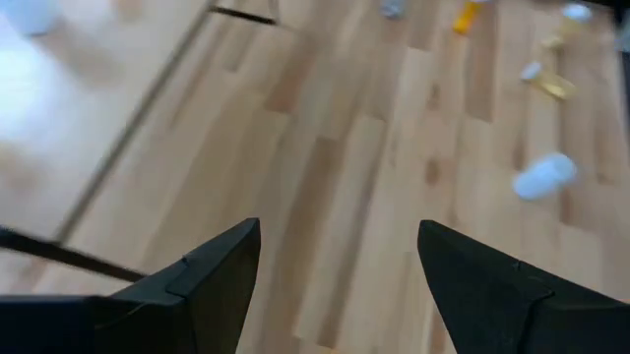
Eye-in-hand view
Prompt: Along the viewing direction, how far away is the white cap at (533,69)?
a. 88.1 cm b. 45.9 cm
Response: b

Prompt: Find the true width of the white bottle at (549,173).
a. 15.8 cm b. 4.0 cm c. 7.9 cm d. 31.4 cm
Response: b

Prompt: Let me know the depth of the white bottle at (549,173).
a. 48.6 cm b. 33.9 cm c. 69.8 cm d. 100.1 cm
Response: b

